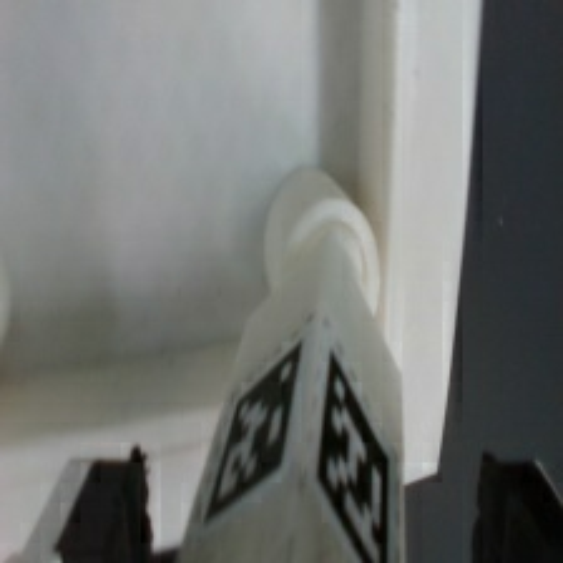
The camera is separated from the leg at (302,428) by 74 millimeters.
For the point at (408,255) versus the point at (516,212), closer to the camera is the point at (408,255).
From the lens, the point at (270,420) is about 83 millimeters away.
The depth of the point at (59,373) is 138 millimeters.
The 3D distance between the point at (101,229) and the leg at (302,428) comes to 90 millimeters.
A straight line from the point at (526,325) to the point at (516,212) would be 34 millimeters long.
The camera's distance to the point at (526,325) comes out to 187 millimeters.
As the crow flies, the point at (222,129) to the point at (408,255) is 66 millimeters.
